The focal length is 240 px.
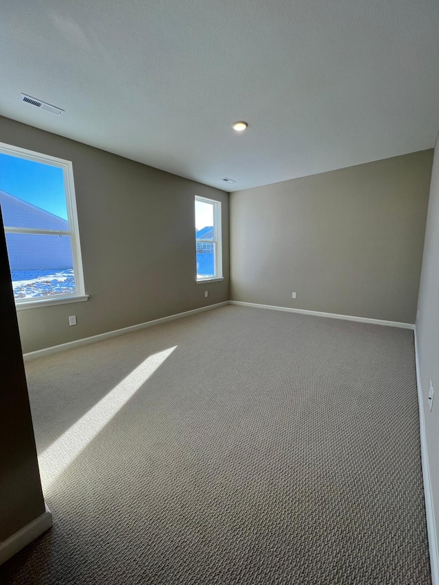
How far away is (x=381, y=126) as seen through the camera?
2.64 m

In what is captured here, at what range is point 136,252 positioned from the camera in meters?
3.78

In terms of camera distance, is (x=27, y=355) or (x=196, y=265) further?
(x=196, y=265)

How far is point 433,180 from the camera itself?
2869 mm

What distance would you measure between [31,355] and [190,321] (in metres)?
2.27

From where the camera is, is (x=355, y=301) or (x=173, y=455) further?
(x=355, y=301)

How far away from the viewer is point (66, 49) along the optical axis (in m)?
1.64

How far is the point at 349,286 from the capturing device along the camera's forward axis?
4207mm

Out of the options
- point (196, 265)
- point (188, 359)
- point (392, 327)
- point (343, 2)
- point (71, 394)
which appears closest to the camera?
point (343, 2)

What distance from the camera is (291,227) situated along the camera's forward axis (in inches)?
185

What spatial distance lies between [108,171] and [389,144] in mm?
3721

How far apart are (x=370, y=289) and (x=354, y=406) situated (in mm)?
2750

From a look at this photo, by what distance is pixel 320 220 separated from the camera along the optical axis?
4363 mm

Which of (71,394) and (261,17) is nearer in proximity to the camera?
(261,17)

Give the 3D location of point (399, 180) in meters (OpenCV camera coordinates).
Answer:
(2.67, -1.67, 3.59)

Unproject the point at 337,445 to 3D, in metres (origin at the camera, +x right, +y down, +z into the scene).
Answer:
(0.74, 0.96, 1.51)

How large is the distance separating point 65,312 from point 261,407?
266cm

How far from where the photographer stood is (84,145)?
307cm

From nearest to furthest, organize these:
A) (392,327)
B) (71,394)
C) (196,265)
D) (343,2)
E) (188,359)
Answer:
(343,2) < (71,394) < (188,359) < (392,327) < (196,265)

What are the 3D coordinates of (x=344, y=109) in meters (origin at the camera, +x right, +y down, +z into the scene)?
(1.19, -1.75, 2.31)

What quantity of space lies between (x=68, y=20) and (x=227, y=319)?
3.83 m

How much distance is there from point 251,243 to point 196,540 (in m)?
4.82

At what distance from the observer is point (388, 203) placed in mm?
3721
